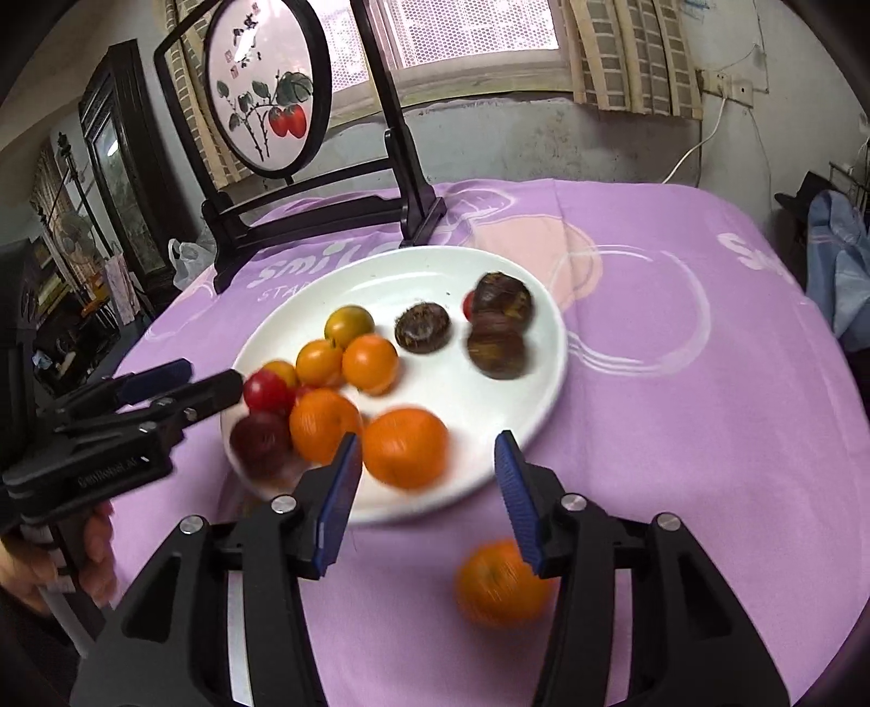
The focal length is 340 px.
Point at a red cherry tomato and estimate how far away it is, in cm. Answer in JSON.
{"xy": [267, 394], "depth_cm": 18.5}
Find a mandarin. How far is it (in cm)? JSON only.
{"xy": [406, 442], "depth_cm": 15.3}
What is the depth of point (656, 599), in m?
0.044
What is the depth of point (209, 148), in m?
0.744
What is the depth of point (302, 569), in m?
0.061
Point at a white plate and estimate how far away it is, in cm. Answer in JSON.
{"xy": [476, 406], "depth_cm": 20.4}
